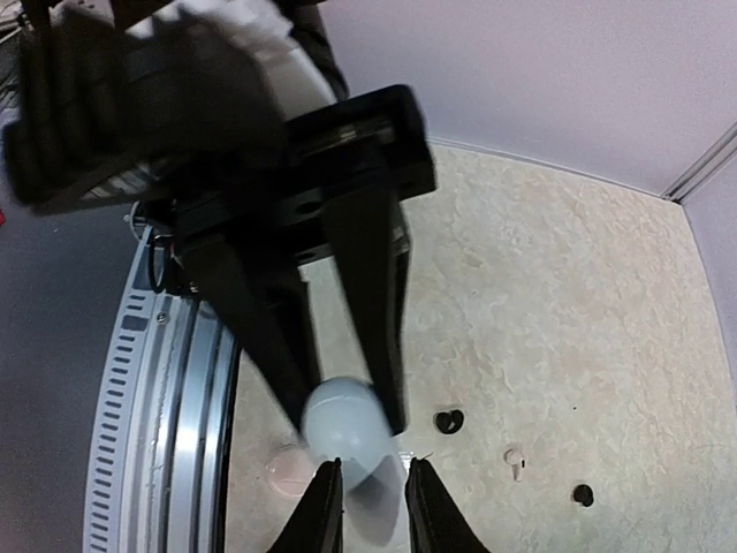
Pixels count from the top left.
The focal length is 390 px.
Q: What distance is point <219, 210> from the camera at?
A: 11.2 centimeters
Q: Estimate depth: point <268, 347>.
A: 11.9 centimeters
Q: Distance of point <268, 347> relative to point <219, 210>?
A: 4.5 centimeters
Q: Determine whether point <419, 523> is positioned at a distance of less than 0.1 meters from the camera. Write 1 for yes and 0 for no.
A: 1
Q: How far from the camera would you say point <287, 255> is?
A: 15.9 centimeters
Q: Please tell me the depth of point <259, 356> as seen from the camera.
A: 12.0 centimeters
